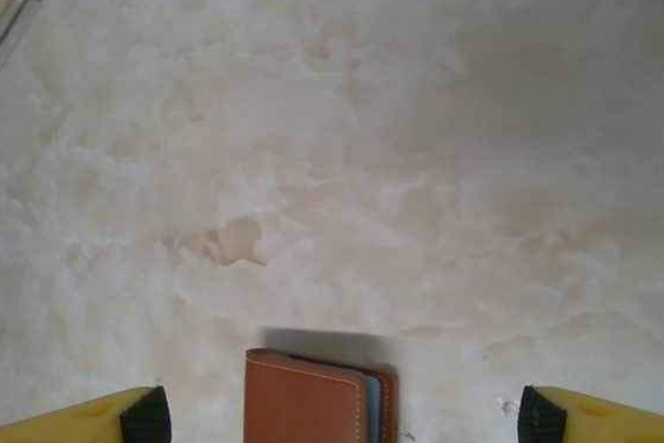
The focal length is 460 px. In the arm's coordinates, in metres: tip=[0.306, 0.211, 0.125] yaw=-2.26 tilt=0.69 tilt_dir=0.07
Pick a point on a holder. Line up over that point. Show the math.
Holder: at (307, 430)
Going straight down, the gripper lands at: (477, 325)
Error right in the image ≈ -0.072 m
Error up in the image ≈ -0.051 m
Image right, in the arm's axes = (cos(yaw), sin(yaw)) = (cos(-2.26), sin(-2.26)) = (-0.636, -0.772)
Image up, in the arm's axes = (-sin(yaw), cos(yaw)) = (0.772, -0.636)
Move = error right × image right + error up × image up = -0.072 × (-0.636, -0.772) + (-0.051) × (0.772, -0.636) = (0.006, 0.088) m
Goal = tip + move = (0.306, 0.211) + (0.006, 0.088) = (0.312, 0.299) m
Distance to move = √(0.006² + 0.088²) = 0.088 m
Lined up before moving (within 0.02 m)? 0.088 ≥ 0.02, so no
